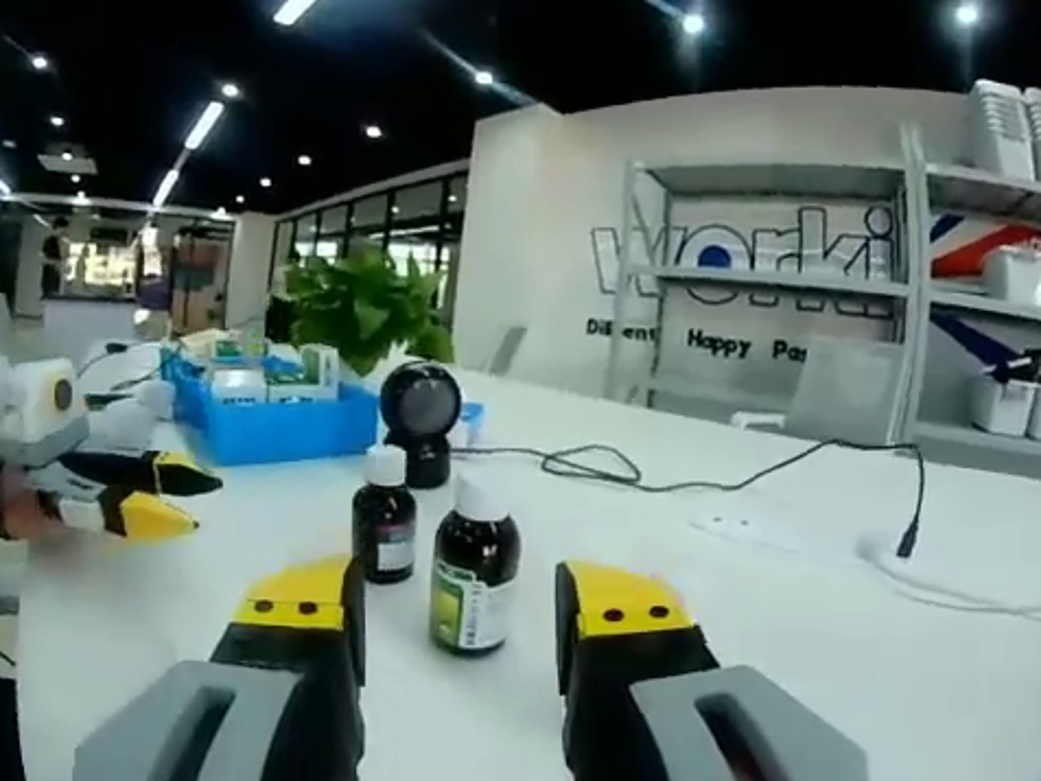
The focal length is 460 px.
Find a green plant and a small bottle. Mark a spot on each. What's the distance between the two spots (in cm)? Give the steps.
Green plant: pixel (361, 307), depth ≈ 81.3 cm
Small bottle: pixel (381, 513), depth ≈ 29.7 cm
Offset in the image plane ≈ 22.9 cm
Depth offset = 81.3 − 29.7 = 51.6 cm
Straight-line distance = √(offset in the image plane² + depth offset²) = √(22.9² + 51.6²) = 56.5 cm
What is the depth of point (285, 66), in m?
2.925
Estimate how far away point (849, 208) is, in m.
1.835
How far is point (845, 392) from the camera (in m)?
1.324
